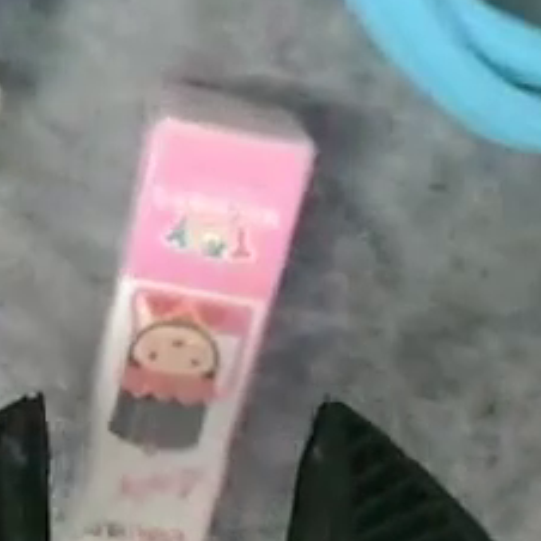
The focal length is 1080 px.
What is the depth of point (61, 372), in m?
0.133
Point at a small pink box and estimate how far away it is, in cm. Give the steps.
Pixel: (202, 293)
Endpoints: (103, 338), (255, 370)
Span in pixels = sqrt((255 - 103)^2 + (370 - 338)^2) = 155 px
Real span: about 1.7 cm
Depth = focal length * real span / span in pixels = 1080 * 1.7 / 155 = 11.8 cm
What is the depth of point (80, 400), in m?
0.134
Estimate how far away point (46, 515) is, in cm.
12.9
